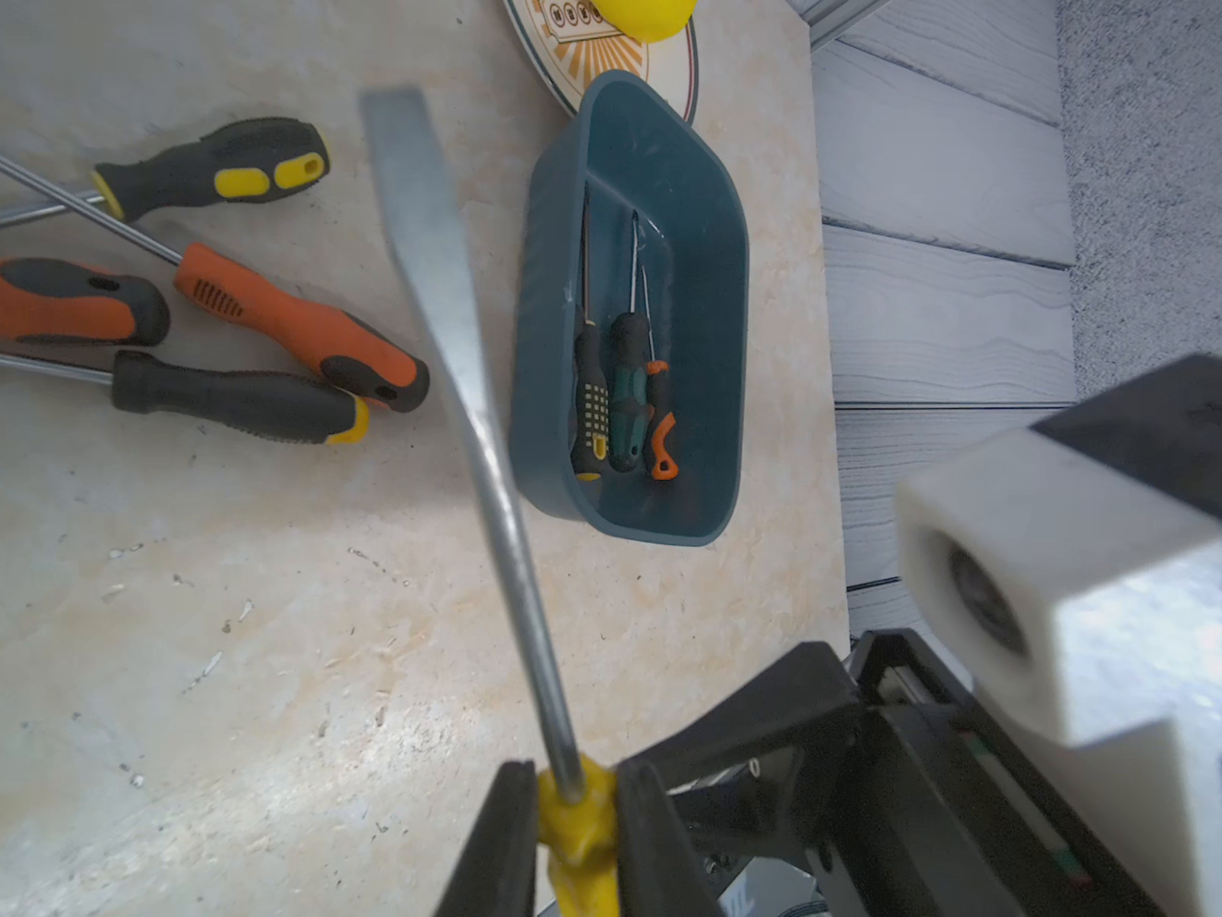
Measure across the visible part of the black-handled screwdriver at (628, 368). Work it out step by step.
Actual size ~ 17.8 cm
Edge pixels: (627, 472), (632, 213)
Size in pixels = sqrt((632 - 627)**2 + (472 - 213)**2) = 259 px
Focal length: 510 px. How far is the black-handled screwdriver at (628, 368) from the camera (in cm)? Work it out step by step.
Distance = focal length * actual size / size in pixels = 510 * 17.8 / 259 = 35.1 cm
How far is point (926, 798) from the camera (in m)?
0.10
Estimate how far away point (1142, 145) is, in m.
0.47
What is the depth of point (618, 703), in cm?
36.0
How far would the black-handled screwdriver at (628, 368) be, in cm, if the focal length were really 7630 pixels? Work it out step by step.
Distance = focal length * actual size / size in pixels = 7630 * 17.8 / 259 = 524.4 cm
